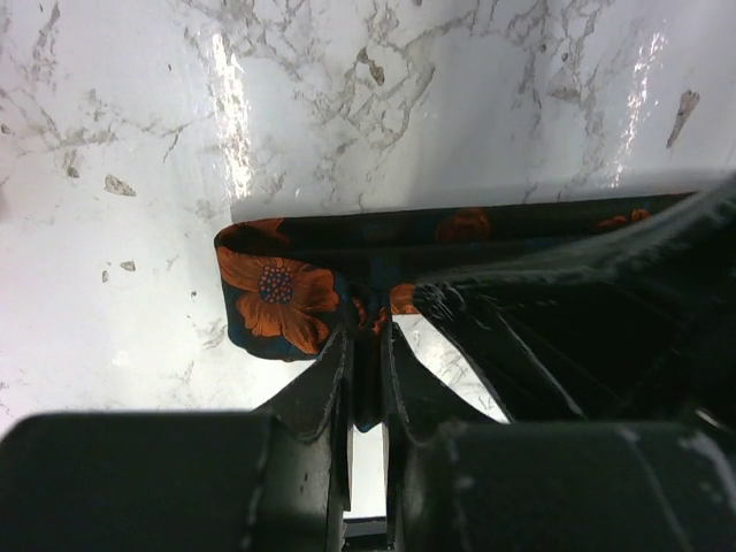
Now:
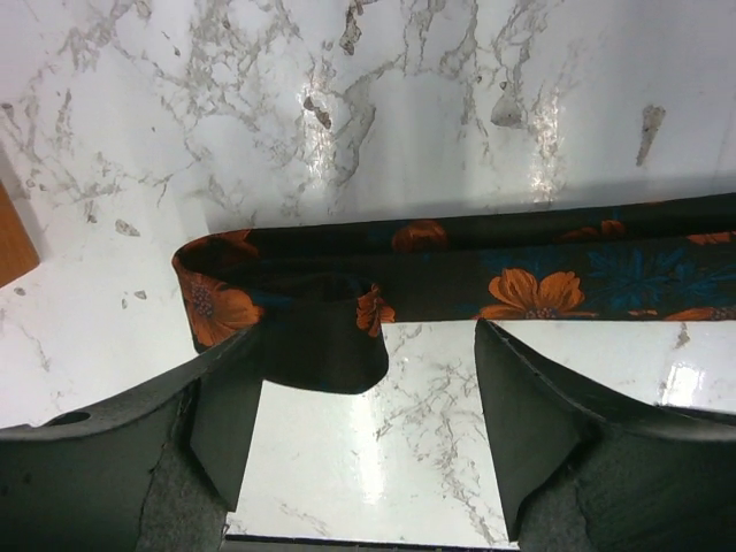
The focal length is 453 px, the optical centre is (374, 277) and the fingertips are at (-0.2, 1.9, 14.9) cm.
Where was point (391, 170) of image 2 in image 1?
[441, 136]
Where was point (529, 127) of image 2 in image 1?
[581, 102]
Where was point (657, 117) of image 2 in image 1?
[691, 103]
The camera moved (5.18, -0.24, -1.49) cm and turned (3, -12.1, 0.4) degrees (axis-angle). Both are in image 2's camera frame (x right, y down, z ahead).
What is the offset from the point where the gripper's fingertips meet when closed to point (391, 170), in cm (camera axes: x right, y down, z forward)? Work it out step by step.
Match in image 1: (441, 136)
Lens distortion: small
Corrected for the turn = (441, 136) rotated by (-3, 12.1, -0.4) degrees = (541, 154)
Parallax in x = 541 − 391 = 150 px
Pixels from centre = 541 − 374 = 167 px
Depth = (focal length × move right − pixels from centre × move ahead) ÷ parallax = (453 × 5.18 − 167 × (-1.49)) ÷ 150 = (2346.54 − (-248.83)) ÷ 150 = 2595.37 ÷ 150 = 17.3 cm
Right of the camera = (x − centre x) × depth ÷ focal length = (391 − 374) × 17.3 ÷ 453 = 0.6 cm
Down from the camera = (y − centre y) × depth ÷ focal length = (170 − 277) × 17.3 ÷ 453 = -4.1 cm
Offset = (right, down, depth) − fingertips = (0.6, -4.1, 17.3) − (-0.2, 1.9, 14.9) = (0.8, -6.0, 2.4) cm
Is that point where the fingertips would close? no
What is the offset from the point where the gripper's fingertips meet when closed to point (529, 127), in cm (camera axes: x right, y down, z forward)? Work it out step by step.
Match in image 1: (581, 102)
Lens distortion: small
Corrected for the turn = (581, 102) rotated by (-3, 12.1, -0.4) degrees = (704, 106)
Parallax in x = 704 − 529 = 175 px
Pixels from centre = 704 − 374 = 330 px
Depth = (focal length × move right − pixels from centre × move ahead) ÷ parallax = (453 × 5.18 − 330 × (-1.49)) ÷ 175 = (2346.54 − (-491.7)) ÷ 175 = 2838.24 ÷ 175 = 16.2 cm
Right of the camera = (x − centre x) × depth ÷ focal length = (529 − 374) × 16.2 ÷ 453 = 5.5 cm
Down from the camera = (y − centre y) × depth ÷ focal length = (127 − 277) × 16.2 ÷ 453 = -5.4 cm
Offset = (right, down, depth) − fingertips = (5.5, -5.4, 16.2) − (-0.2, 1.9, 14.9) = (5.7, -7.3, 1.3) cm
Is that point where the fingertips would close? no
